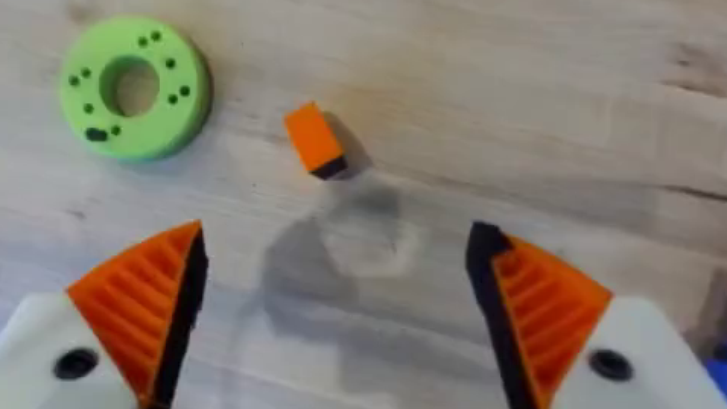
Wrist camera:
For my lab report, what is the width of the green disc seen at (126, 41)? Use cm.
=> About 9.1cm.
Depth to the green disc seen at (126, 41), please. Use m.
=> Around 0.336m.
